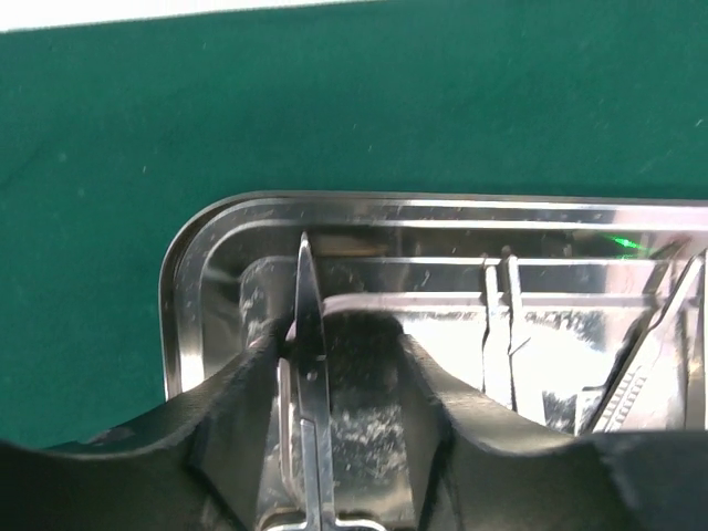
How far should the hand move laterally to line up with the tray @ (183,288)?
Left 2.0 inches
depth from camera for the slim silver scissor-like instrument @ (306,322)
Approximately 5.6 inches
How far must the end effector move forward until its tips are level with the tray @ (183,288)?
Approximately 0.4 inches
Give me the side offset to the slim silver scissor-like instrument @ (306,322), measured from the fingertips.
Left 0.4 inches
